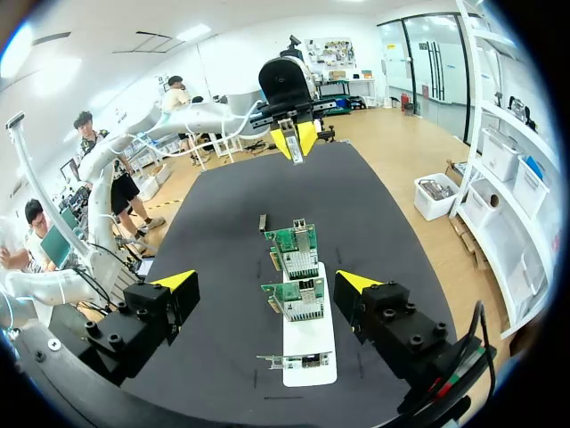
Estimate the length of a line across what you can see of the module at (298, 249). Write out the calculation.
Real span ≈ 6.7 cm
Opposite edges: (271, 256), (316, 245)
Apparent span = √((316 - 271)² + (256 - 245)²) = 46 px
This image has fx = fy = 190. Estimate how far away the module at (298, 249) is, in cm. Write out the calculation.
Distance = focal length · real span / apparent span = 190 · 6.7 / 46 = 27.7 cm
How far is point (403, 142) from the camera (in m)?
1.940
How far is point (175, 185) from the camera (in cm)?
268.6
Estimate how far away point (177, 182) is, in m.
2.732
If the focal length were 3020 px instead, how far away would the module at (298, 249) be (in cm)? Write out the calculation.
Distance = focal length · real span / apparent span = 3020 · 6.7 / 46 = 439.9 cm
